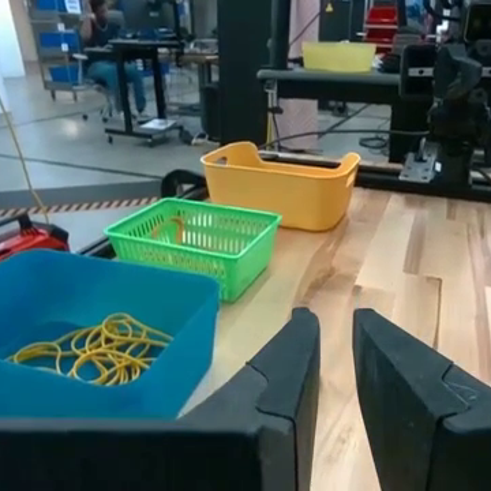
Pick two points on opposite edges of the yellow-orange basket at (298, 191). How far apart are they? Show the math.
Real span ≈ 19.0 cm
Edges: (207, 178), (350, 194)
Apparent span = √((350 - 207)² + (194 - 178)²) = 144 px
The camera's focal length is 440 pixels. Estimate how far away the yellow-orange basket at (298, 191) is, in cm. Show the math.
Distance = focal length × real span / apparent span = 440 × 19.0 / 144 = 58.1 cm
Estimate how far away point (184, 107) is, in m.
4.97
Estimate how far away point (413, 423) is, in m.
0.07
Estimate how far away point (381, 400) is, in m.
0.08
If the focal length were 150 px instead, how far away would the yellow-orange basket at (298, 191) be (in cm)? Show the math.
Distance = focal length × real span / apparent span = 150 × 19.0 / 144 = 19.8 cm
